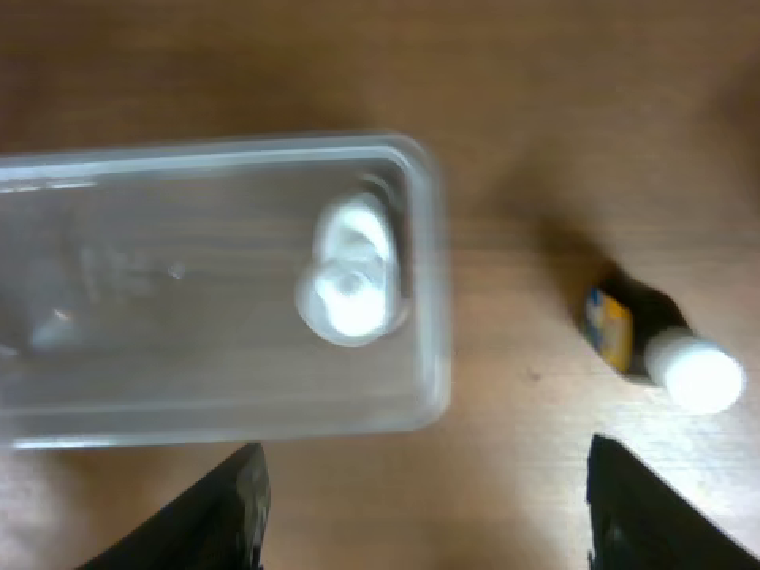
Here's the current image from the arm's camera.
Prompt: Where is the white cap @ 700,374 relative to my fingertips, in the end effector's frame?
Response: right: 0.125 metres / down: 0.056 metres / forward: 0.113 metres

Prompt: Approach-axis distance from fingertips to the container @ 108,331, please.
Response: 0.219 metres

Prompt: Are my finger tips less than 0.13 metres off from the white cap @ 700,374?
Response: no

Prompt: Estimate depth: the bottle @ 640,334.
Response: 0.256 metres

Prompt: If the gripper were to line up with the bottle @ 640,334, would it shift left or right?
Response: right

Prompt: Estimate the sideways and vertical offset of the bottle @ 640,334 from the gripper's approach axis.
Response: right: 0.115 metres / down: 0.059 metres

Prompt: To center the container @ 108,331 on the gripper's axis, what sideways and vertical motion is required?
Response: left: 0.199 metres / down: 0.097 metres

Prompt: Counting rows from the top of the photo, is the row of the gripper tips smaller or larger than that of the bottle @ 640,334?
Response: larger

